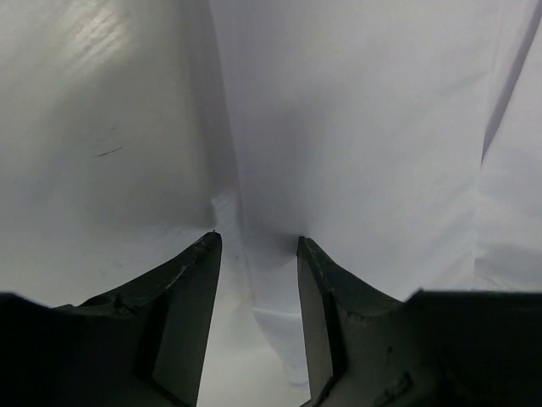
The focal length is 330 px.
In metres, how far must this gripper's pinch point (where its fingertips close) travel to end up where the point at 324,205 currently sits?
0.041

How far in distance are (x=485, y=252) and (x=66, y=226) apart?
0.256 metres

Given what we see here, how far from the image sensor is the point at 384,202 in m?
0.176

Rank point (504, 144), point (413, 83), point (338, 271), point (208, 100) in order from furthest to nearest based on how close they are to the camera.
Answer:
1. point (504, 144)
2. point (413, 83)
3. point (208, 100)
4. point (338, 271)

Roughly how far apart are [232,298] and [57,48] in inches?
5.45

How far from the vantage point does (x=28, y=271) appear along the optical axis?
143 mm

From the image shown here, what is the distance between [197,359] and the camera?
0.111m

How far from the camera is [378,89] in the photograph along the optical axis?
0.143m

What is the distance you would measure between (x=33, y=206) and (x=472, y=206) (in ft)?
0.745

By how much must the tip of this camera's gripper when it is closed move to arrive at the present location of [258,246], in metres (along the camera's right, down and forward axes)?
(0.000, 0.004, 0.023)

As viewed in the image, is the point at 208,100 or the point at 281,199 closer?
the point at 208,100

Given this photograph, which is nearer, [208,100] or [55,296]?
[208,100]

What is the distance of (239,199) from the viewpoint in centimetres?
15.3

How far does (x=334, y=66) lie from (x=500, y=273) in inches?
8.45

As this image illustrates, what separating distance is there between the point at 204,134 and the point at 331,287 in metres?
0.080

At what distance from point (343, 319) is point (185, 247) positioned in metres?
0.117

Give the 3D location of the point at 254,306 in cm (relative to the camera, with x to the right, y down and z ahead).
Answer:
(-1.0, 5.9, 19.5)

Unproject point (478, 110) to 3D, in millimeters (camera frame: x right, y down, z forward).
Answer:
(104, -48, 166)

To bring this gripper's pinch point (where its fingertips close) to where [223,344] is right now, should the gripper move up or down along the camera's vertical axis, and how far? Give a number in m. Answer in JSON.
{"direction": "down", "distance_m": 0.069}

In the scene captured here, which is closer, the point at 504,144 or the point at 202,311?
the point at 202,311

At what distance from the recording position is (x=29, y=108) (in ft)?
0.366

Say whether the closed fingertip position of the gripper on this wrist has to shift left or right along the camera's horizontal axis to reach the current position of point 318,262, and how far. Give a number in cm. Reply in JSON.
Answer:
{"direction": "right", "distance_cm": 2.1}

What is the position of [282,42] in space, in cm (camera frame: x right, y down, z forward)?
(0.4, -6.1, 12.3)

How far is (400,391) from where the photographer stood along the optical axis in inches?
1.60

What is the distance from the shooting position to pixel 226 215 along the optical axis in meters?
0.156

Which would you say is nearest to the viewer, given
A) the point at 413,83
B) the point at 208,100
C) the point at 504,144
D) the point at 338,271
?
the point at 338,271

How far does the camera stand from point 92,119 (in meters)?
0.119
